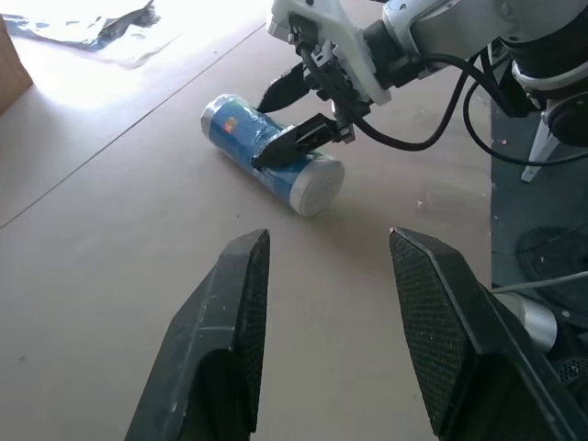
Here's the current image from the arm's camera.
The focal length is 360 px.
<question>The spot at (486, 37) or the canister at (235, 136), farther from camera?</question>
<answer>The more distant is the canister at (235, 136).</answer>
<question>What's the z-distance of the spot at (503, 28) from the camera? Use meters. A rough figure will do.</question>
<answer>Somewhere near 0.23 m.</answer>
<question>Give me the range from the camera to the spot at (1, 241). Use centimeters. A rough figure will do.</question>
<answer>About 27 cm from the camera.</answer>
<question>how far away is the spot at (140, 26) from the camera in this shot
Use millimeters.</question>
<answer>About 546 mm from the camera.</answer>
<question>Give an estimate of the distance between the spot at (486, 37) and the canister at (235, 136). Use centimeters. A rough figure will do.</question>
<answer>Straight line: 21 cm.</answer>
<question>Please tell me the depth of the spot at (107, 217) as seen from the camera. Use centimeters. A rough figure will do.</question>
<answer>About 29 cm.</answer>
